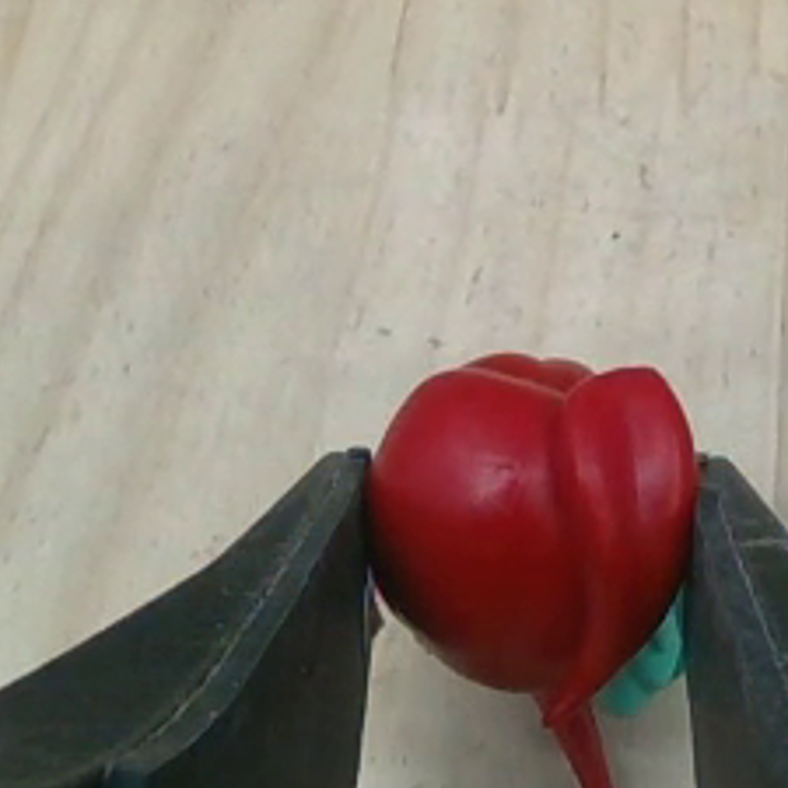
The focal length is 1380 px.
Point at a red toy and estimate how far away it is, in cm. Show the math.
Position in the image: (530, 478)
Endpoints: (372, 525), (666, 608)
Span in the image = √((666 - 372)² + (608 - 525)²) = 305 px
Real span ≈ 2.9 cm
Depth = focal length × real span / span in the image = 1380 × 2.9 / 305 = 13.1 cm
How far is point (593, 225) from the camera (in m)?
0.198
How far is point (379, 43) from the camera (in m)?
0.219
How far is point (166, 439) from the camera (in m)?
0.194
